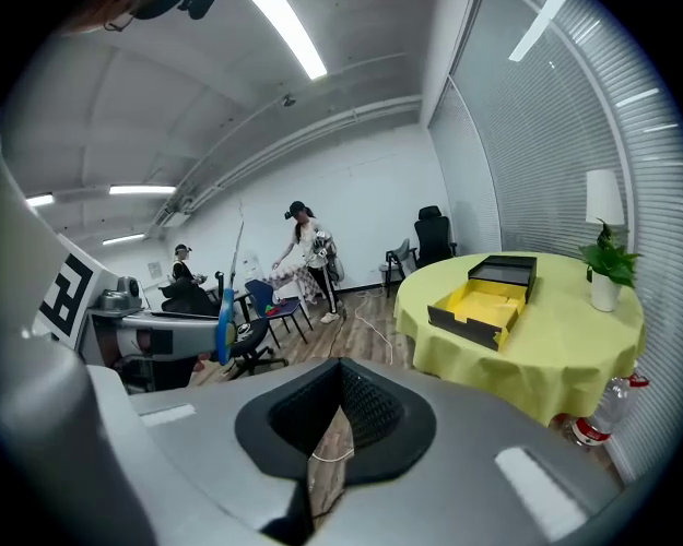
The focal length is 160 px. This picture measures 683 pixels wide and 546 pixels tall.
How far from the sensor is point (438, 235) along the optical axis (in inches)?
86.02

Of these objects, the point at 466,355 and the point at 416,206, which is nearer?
the point at 466,355

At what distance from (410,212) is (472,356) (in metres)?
2.565

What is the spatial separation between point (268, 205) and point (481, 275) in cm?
352.4

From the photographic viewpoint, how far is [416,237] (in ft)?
8.173

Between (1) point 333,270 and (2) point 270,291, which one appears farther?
(1) point 333,270

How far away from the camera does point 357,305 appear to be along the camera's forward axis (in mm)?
2438

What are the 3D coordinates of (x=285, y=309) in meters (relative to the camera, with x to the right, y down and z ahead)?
(-0.618, 0.407, 1.756)

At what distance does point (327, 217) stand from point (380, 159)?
1329mm

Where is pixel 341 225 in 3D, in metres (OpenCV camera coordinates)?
(0.000, -0.825, 2.796)

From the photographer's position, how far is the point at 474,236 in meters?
1.553

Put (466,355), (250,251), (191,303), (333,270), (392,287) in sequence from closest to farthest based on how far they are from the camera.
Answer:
(466,355) → (191,303) → (333,270) → (392,287) → (250,251)

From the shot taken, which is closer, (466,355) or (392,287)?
(466,355)

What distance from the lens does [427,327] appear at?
406mm

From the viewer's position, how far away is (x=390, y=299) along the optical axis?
7.593ft

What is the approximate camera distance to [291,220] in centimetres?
301.1

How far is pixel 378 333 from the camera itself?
64.18 inches

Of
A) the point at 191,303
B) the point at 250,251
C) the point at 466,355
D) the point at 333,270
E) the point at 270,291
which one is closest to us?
the point at 466,355

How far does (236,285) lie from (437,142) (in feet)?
15.760

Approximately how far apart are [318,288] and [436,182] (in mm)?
2504

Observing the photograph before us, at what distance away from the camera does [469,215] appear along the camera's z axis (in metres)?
1.569

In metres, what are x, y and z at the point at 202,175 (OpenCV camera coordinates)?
(-3.176, -2.247, 2.789)

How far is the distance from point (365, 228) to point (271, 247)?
195.6 cm
